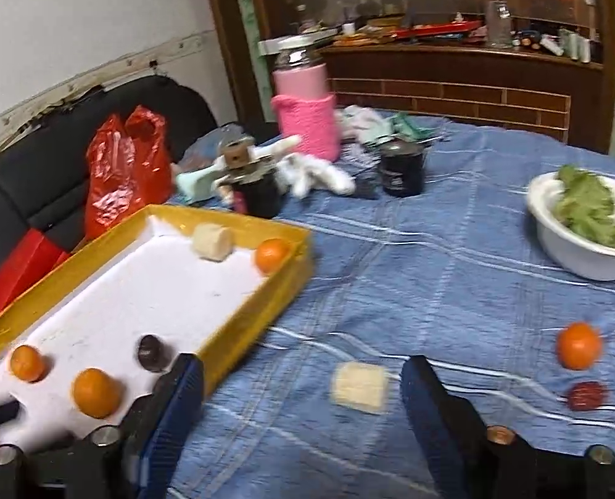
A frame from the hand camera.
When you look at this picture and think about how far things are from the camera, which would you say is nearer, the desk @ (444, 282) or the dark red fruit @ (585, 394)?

The dark red fruit

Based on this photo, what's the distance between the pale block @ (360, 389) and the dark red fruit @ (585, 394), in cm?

Roughly 15.2 centimeters

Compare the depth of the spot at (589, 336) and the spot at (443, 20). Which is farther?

The spot at (443, 20)

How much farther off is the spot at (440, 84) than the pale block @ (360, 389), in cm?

Roughly 80.6 centimeters

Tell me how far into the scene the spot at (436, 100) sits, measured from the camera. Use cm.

Roughly 105.2 centimeters

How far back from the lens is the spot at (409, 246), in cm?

Roughly 34.8 centimeters

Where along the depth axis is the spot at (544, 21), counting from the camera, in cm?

Roughly 86.3 centimeters

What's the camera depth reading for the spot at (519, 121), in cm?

Roughly 94.7 centimeters

